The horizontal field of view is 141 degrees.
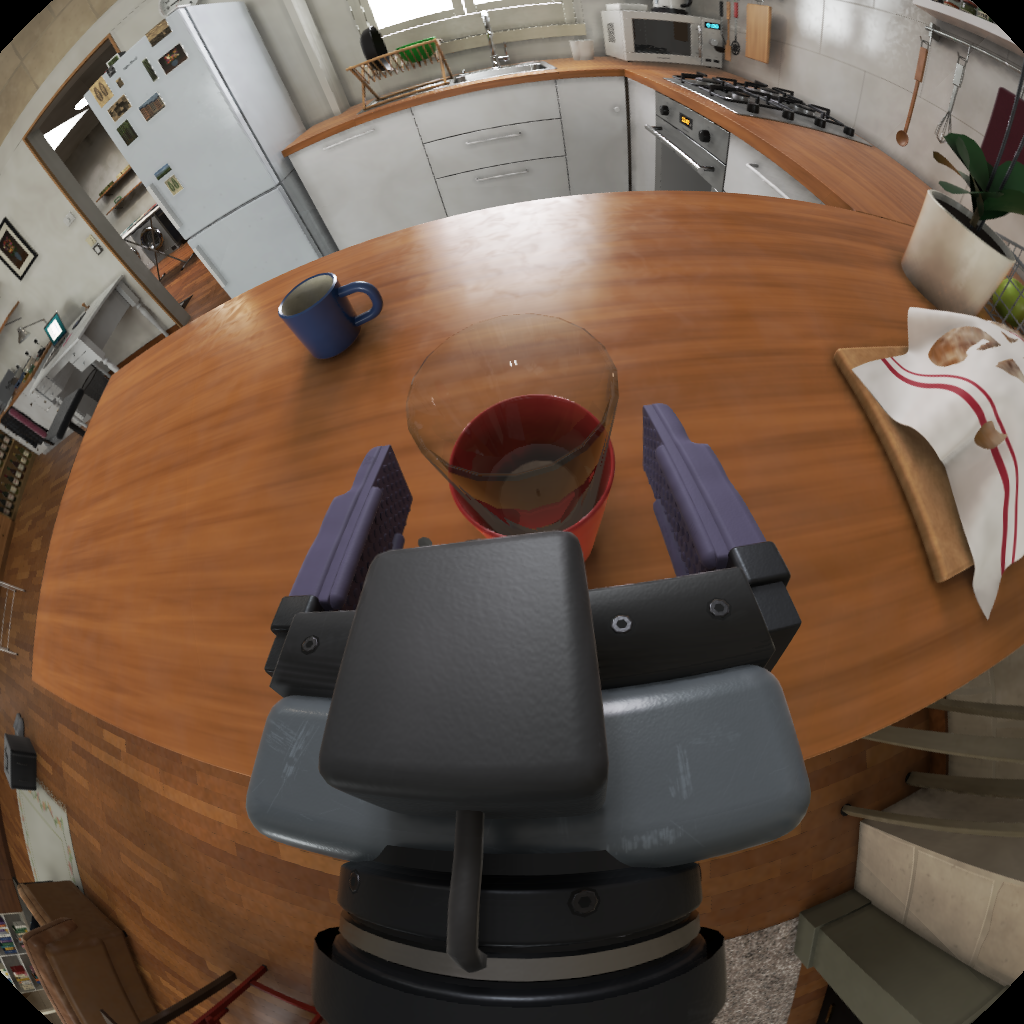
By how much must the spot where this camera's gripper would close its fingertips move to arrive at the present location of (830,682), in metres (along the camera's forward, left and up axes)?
(0.040, -0.203, -0.132)

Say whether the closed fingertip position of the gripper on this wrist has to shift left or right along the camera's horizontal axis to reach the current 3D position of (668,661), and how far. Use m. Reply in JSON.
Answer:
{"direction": "right", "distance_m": 0.022}

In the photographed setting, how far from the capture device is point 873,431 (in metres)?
0.252

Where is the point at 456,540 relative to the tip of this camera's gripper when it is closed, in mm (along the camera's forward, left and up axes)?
(123, 41, -42)

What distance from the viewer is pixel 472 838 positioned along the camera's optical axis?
0.036 metres

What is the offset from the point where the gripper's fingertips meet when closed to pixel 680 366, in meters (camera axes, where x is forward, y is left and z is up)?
(0.148, -0.134, 0.096)

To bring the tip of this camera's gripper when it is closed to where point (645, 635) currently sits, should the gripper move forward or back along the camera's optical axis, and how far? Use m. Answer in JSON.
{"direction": "back", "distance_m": 0.092}

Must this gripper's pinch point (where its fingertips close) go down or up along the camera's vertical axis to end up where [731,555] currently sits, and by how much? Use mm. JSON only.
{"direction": "down", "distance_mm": 32}

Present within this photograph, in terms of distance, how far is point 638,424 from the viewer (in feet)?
0.952

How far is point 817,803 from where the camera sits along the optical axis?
76.2 centimetres

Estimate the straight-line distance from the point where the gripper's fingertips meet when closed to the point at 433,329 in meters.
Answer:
0.273

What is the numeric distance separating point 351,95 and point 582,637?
2.795 meters

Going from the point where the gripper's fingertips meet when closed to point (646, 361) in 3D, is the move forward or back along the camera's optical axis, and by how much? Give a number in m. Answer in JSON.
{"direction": "forward", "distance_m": 0.155}

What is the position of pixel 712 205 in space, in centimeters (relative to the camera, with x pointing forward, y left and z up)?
(40.1, -26.7, 40.8)

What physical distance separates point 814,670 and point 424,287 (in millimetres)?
493

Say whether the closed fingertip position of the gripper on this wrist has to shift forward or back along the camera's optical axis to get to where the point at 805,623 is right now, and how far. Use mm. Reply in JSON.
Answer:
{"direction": "forward", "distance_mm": 58}

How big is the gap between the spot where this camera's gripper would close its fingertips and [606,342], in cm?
22.2

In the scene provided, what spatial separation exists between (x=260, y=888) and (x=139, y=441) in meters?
1.623

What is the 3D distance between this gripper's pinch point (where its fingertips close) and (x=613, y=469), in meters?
0.042

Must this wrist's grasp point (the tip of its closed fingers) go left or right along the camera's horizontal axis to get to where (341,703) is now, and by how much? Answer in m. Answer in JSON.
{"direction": "left", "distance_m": 0.022}
